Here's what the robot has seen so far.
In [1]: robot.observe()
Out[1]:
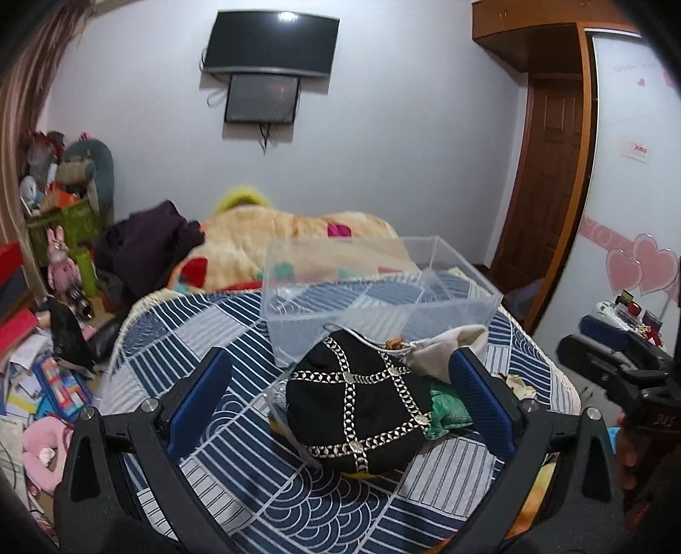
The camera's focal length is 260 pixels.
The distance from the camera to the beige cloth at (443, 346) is 0.2 m.
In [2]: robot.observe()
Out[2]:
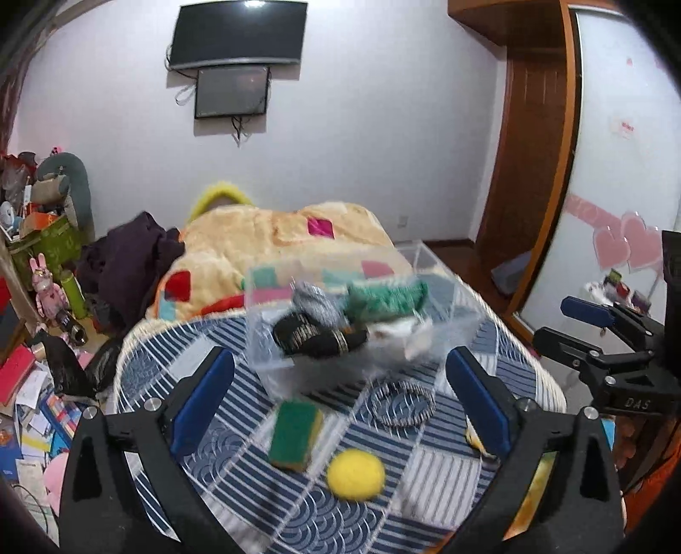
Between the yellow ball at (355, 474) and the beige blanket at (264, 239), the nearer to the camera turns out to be the yellow ball.
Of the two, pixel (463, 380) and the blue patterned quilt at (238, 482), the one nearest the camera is pixel (463, 380).
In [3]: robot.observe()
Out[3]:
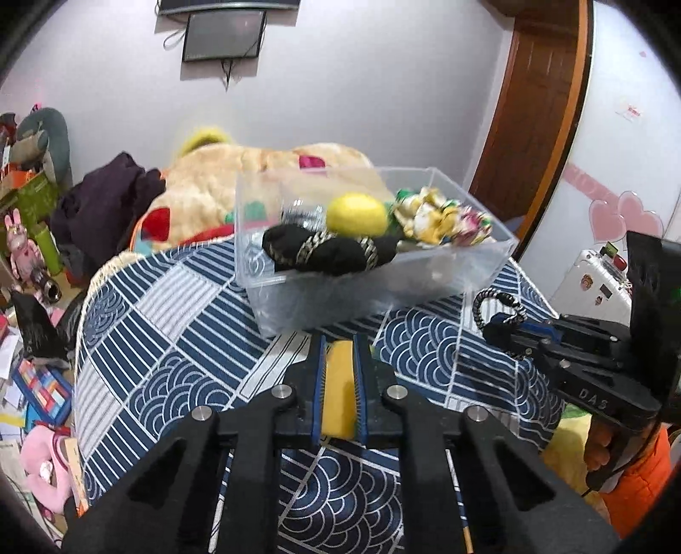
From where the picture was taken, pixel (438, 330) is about 0.2 m away.
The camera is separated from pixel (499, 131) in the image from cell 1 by 1.7 m.
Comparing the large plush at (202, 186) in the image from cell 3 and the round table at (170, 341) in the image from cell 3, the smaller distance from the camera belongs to the round table.
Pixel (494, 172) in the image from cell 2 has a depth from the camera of 1.9 m.
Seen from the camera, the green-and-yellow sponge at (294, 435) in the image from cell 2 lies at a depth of 0.2 m.
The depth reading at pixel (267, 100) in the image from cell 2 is 1.2 m.
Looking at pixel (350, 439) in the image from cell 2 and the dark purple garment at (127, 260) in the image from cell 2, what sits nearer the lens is pixel (350, 439) in the image from cell 2.
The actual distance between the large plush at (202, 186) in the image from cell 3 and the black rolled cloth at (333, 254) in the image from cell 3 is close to 0.6 m.
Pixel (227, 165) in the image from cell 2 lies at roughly 1.3 m from the camera.
